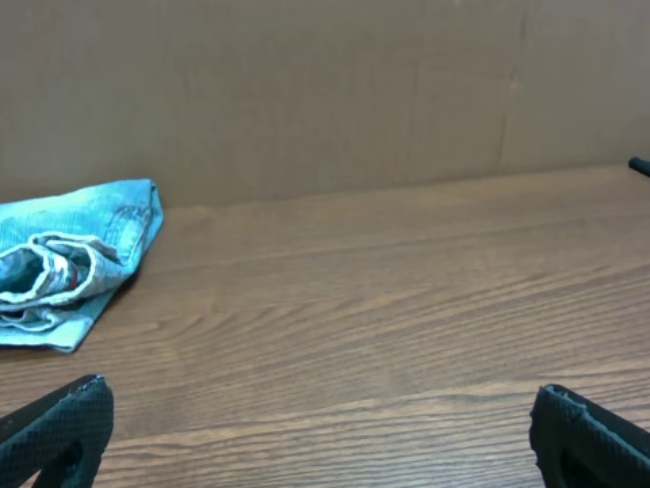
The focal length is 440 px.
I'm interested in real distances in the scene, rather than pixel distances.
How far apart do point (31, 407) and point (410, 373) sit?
0.286 metres

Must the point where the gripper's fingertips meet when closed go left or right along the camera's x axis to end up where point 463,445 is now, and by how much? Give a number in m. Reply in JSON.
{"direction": "right", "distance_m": 0.088}

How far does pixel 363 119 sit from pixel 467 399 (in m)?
0.394

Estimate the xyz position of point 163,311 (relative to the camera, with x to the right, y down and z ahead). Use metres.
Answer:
(-0.150, 0.062, 0.407)

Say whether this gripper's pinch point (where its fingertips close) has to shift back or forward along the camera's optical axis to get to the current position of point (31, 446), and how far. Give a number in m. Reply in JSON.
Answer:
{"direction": "back", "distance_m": 0.025}

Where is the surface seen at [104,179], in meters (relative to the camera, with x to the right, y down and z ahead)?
(-0.287, -0.084, 0.570)

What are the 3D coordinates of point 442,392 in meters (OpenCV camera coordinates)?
(0.083, 0.106, 0.312)

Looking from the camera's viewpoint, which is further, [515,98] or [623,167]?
[623,167]

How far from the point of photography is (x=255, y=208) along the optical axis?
59.5cm

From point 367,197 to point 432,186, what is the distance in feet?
0.333

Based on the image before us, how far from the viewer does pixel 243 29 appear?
1.644ft

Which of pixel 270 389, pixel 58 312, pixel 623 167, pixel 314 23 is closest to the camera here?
pixel 270 389

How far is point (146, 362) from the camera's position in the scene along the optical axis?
0.349 meters

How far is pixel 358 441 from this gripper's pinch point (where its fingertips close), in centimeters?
20.7

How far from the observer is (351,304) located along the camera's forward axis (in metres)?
0.404

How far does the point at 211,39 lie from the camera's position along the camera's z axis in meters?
0.502

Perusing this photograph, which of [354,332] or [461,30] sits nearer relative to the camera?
[354,332]

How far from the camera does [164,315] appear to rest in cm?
40.1

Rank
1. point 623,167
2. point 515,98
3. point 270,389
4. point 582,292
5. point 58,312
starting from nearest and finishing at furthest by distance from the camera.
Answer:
point 270,389, point 58,312, point 582,292, point 515,98, point 623,167

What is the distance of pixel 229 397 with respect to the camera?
0.314 metres

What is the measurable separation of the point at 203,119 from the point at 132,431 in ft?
1.252

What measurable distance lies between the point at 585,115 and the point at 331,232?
430 mm

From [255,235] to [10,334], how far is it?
0.260 metres

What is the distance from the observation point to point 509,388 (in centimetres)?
31.2

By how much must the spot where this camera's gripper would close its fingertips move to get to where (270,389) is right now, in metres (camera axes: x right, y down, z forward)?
(-0.039, 0.072, 0.225)

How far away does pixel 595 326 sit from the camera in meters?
0.366

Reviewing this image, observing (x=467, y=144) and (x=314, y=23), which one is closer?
(x=314, y=23)
